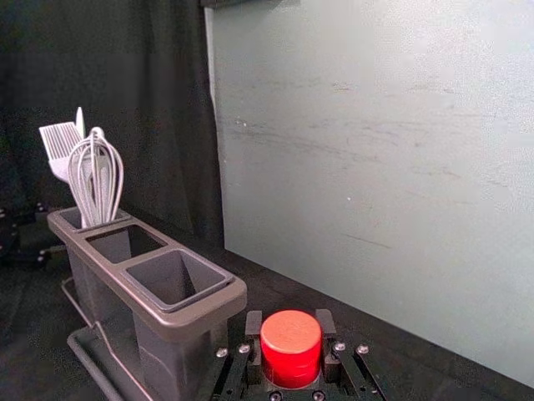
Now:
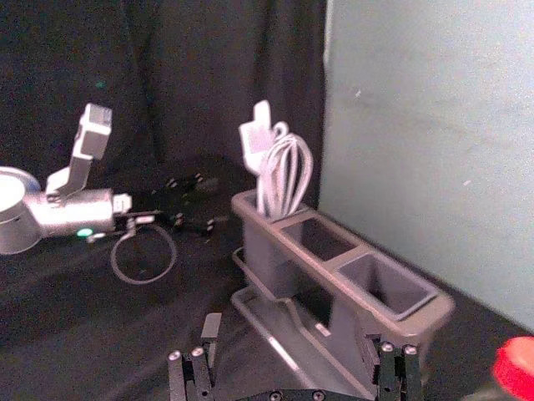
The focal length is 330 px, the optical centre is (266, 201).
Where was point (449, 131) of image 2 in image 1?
[326, 152]
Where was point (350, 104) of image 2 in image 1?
[239, 136]
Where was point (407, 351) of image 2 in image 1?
on the gripper
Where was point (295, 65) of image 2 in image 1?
[182, 100]
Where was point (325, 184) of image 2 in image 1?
[228, 218]
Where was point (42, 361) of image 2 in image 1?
out of view
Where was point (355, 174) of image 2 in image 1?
[253, 204]
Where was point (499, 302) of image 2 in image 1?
[396, 314]
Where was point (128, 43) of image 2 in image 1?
out of view
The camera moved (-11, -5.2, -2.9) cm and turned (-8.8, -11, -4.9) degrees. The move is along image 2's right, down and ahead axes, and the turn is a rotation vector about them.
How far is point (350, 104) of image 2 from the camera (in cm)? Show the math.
Same point in image 1: (239, 136)
Lens distortion: small
With the camera's turn undone = (239, 136) rotated by (8.8, 11, 4.9) degrees = (311, 81)
Parallax in x = 311 − 350 = -39 px
Pixels from centre = 311 − 266 = 45 px
Depth = (focal length × move right − pixels from centre × move ahead) ÷ parallax = (330 × (-11) − 45 × (-2.9)) ÷ (-39) = (-3630 − (-130.5)) ÷ (-39) = -3499.5 ÷ (-39) = 89.7 cm
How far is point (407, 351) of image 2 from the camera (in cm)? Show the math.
Same point in image 1: it moves with the camera, so can't triangulate
Depth ≈ 12.4 cm
